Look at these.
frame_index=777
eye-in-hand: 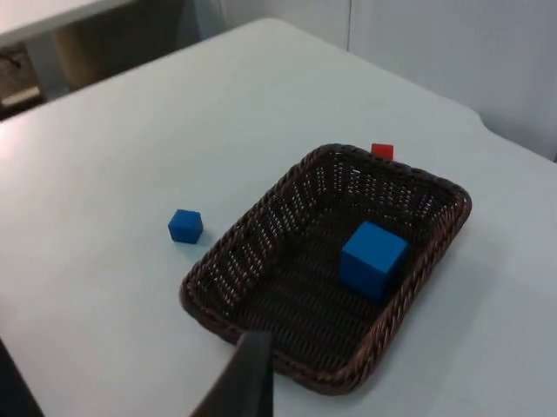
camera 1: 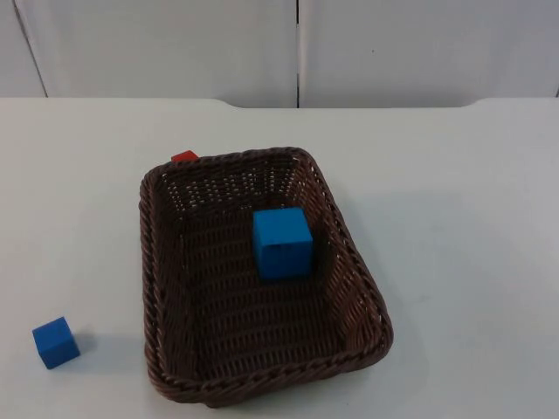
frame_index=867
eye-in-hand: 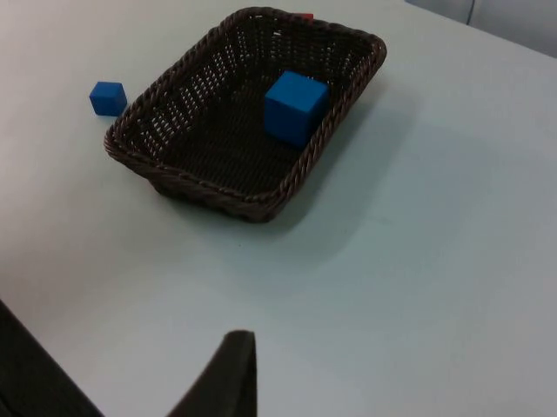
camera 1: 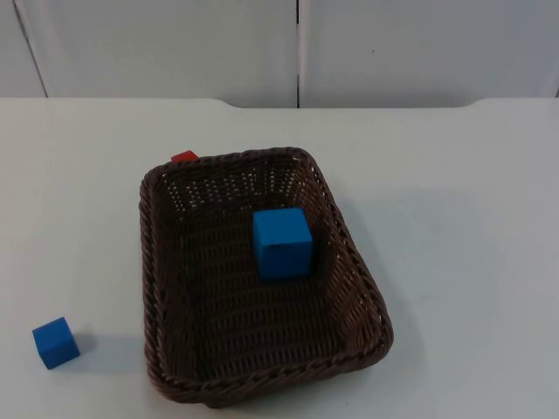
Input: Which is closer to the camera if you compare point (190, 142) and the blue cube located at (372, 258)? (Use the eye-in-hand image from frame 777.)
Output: The blue cube located at (372, 258).
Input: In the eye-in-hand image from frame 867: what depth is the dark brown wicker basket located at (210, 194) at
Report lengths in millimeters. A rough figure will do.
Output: 450 mm.
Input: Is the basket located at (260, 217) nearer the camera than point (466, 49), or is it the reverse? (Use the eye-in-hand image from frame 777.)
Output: The basket located at (260, 217).
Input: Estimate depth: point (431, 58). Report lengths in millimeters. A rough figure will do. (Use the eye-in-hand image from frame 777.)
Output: 803 mm.
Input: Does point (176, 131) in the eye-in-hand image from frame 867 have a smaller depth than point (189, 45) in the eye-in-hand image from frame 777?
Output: Yep.
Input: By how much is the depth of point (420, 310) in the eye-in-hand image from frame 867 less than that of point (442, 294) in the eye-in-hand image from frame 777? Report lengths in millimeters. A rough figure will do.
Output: 114 mm.
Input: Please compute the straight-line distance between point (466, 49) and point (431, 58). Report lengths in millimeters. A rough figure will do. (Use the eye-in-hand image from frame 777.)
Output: 64 mm.
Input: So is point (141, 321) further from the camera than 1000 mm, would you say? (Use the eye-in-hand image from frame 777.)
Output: Nope.
